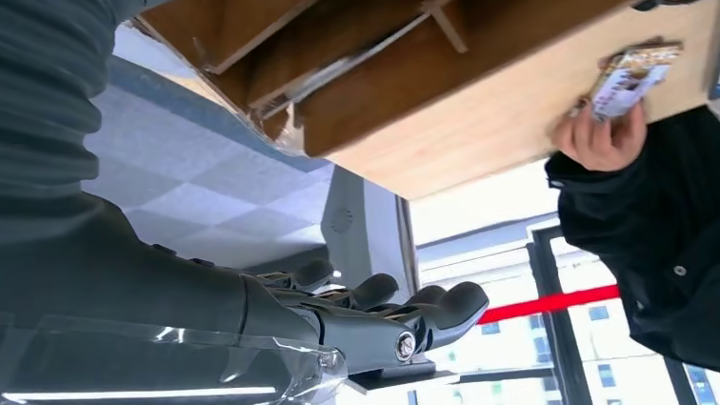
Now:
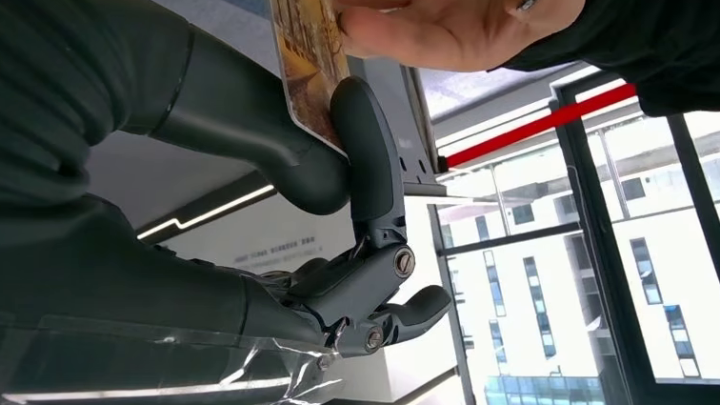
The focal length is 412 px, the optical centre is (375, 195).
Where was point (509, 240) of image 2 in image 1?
[483, 378]
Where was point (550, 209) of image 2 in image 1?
[525, 349]
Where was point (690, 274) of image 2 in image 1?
out of view
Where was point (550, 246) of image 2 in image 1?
[525, 389]
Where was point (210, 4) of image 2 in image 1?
[225, 141]
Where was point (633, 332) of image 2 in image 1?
out of view
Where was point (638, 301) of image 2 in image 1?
out of view
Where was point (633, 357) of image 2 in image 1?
out of view
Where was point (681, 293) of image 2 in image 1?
out of view
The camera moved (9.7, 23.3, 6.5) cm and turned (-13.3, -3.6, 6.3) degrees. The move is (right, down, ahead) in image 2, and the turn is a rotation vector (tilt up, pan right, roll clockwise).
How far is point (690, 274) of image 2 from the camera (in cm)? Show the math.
Match in image 1: out of view, so can't triangulate
Depth by eye ≈ 298.0 cm
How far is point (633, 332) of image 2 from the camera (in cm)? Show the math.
Match in image 1: out of view, so can't triangulate
Depth by eye ≈ 309.6 cm
